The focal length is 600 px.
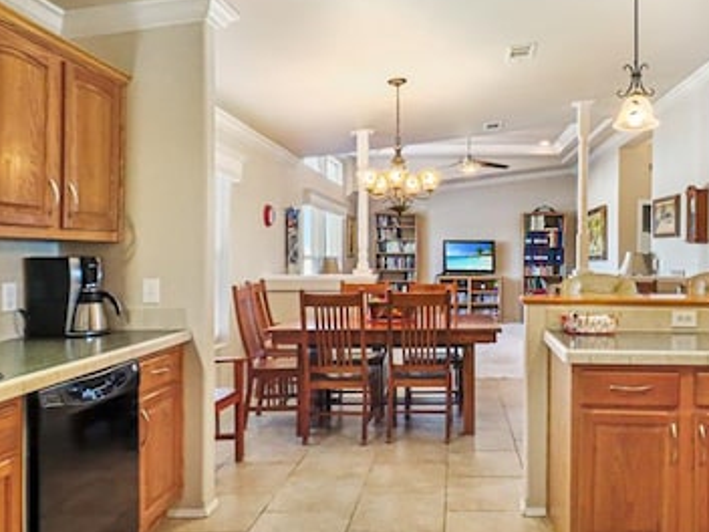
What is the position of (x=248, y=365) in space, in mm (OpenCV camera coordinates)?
(-709, 706, 4471)

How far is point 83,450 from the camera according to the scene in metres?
2.37

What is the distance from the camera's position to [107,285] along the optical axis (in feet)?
10.7

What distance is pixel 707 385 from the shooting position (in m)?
2.14

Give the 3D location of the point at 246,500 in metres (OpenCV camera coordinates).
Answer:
(-0.53, 1.22, 3.28)

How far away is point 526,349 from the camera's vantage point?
290cm

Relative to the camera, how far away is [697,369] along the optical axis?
2138 mm

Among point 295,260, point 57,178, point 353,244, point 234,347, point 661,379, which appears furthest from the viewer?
point 353,244

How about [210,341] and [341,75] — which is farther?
[341,75]

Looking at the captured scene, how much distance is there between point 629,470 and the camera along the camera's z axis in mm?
2204

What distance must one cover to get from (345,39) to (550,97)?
2581 mm

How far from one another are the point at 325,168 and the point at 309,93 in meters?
4.54

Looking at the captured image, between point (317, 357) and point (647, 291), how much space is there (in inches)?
142

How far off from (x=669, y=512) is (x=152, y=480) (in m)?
2.20

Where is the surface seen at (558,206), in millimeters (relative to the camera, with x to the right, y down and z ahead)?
(3821, -1111, 10751)

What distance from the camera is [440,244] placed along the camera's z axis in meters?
11.2

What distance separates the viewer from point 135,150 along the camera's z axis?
10.6 ft

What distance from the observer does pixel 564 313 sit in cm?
282

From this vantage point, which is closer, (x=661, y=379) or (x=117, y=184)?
(x=661, y=379)

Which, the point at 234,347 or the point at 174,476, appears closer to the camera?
the point at 174,476

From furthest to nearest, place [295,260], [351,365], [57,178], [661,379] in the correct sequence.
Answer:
1. [295,260]
2. [351,365]
3. [57,178]
4. [661,379]

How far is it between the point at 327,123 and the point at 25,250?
341 centimetres

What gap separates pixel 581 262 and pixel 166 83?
4.52 metres
